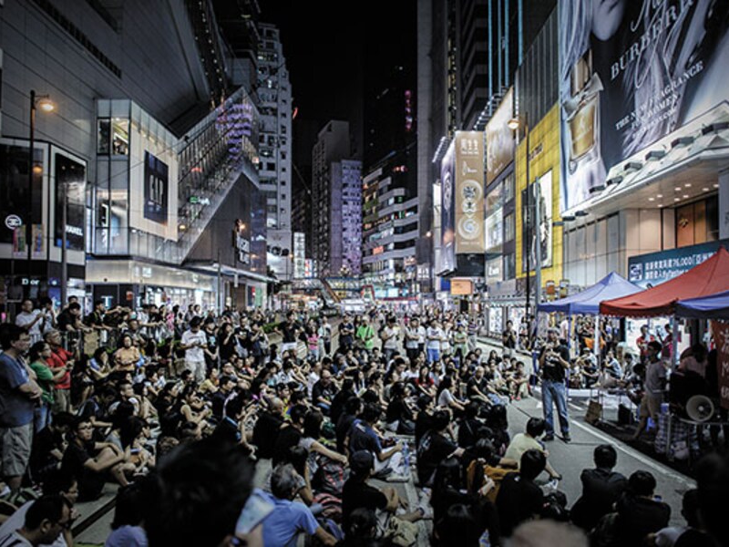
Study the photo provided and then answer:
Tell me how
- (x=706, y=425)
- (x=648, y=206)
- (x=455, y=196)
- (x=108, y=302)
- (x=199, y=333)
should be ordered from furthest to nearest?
(x=455, y=196), (x=108, y=302), (x=648, y=206), (x=199, y=333), (x=706, y=425)

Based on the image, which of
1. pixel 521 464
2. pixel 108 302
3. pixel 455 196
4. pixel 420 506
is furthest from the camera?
pixel 455 196

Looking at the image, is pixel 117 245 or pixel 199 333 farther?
pixel 117 245

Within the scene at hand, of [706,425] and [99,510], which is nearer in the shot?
[99,510]

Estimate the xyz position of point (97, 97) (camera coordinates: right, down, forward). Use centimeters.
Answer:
(-1697, -1122, 3510)

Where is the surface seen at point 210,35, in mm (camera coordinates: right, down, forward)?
(-17544, -27048, 62628)

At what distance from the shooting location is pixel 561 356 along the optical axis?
12030 millimetres

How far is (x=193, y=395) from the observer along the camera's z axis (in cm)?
912

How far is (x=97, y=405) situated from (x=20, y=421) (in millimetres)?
2498

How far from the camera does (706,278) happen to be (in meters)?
10.4

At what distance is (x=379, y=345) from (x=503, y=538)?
84.1 feet

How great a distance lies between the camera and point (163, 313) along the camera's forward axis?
22.4m

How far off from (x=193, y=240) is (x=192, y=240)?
9.9 inches

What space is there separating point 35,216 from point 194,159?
23.9 metres

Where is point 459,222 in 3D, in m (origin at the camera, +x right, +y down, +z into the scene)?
(10.41, -5.53, 60.44)

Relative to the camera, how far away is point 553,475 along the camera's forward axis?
6.10 meters

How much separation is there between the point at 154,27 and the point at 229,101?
55.5 feet

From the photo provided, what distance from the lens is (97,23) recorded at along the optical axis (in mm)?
35598

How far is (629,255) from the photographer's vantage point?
24.2 meters

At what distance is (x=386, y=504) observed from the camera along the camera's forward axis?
5.20m

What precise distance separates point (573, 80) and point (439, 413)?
2701cm

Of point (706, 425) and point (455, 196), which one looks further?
point (455, 196)

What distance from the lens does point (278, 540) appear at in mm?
4037
